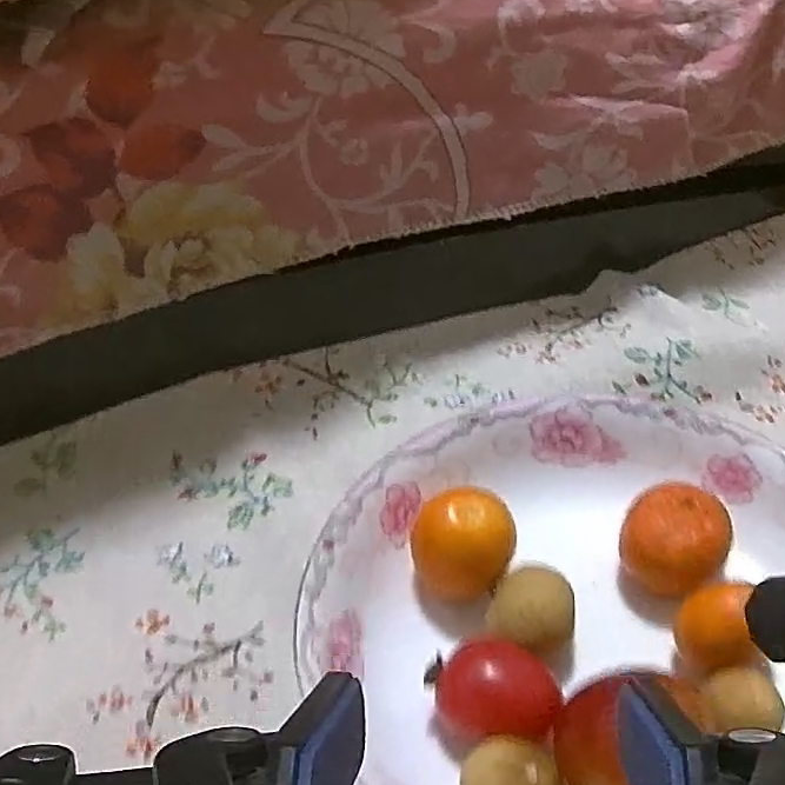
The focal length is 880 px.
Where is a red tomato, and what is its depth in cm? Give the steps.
Position in the image: (499, 691)
Opposite edges: (436, 690), (560, 690)
Size in the image = 560 - 436 = 124 px
Actual size ≈ 3.3 cm
Distance from the camera = focal length * actual size / size in the image = 880 * 3.3 / 124 = 23.4 cm
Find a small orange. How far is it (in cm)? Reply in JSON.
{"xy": [460, 544], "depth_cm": 25.4}
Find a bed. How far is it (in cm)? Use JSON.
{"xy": [379, 82], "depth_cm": 29.7}
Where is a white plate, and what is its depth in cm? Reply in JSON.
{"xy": [569, 436], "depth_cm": 30.1}
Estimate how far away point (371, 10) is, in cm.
28.4
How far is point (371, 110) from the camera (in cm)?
30.1
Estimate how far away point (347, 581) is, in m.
0.26
